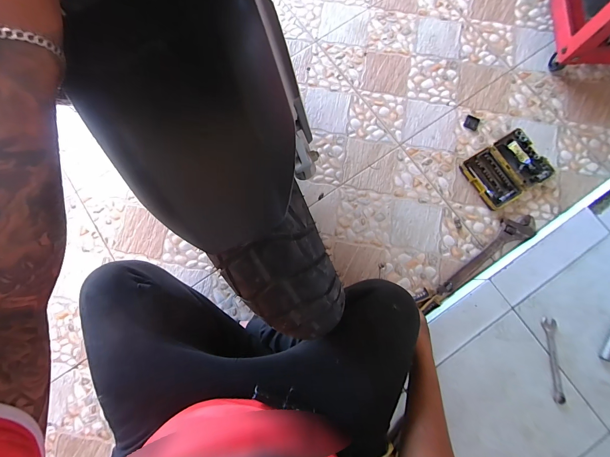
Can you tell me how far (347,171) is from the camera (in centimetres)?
77.0

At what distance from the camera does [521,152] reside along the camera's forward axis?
762mm

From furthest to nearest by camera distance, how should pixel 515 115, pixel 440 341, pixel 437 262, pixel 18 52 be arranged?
pixel 515 115 > pixel 437 262 > pixel 440 341 > pixel 18 52

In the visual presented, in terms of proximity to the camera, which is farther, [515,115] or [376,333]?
[515,115]

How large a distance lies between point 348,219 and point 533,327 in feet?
1.552

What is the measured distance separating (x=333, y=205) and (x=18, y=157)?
0.620 meters

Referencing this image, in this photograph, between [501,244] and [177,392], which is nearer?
[177,392]

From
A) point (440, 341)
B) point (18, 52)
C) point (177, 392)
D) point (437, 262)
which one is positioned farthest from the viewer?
point (437, 262)

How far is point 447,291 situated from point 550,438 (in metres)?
0.334

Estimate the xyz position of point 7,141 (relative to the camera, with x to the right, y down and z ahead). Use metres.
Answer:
(-0.208, -0.060, 0.196)

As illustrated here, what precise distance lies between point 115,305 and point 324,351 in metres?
0.349

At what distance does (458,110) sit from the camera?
801 millimetres

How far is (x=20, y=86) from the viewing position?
18.7 cm

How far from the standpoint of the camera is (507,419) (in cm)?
58.2

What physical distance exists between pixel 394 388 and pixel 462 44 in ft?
3.122

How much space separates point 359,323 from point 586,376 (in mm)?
549

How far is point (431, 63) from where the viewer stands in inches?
32.67

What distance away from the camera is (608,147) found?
802mm

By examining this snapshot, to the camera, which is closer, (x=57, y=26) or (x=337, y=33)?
(x=57, y=26)

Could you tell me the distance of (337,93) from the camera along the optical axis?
32.02 inches

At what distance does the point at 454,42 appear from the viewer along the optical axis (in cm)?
84.0

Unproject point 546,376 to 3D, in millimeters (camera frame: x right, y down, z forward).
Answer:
(518, 318, 603)

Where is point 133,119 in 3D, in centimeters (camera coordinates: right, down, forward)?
(-13.2, -8.4, 21.5)
